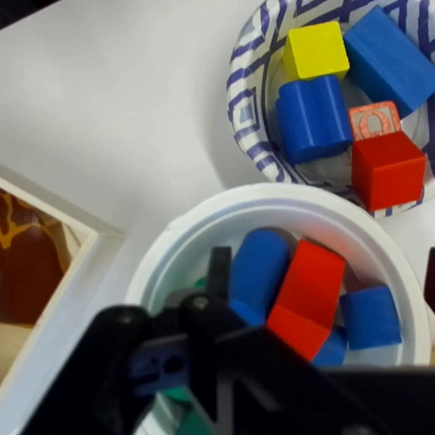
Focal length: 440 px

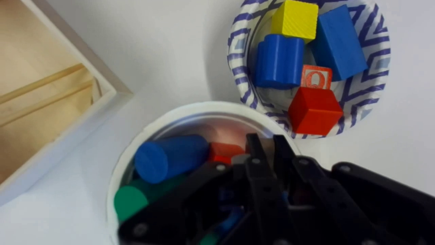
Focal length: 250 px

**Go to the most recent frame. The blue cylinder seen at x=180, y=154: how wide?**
2.7 cm

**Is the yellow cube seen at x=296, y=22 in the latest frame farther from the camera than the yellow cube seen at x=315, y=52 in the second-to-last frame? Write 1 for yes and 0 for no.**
0

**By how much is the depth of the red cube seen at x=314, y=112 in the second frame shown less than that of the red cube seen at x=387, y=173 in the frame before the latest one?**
3.4 cm

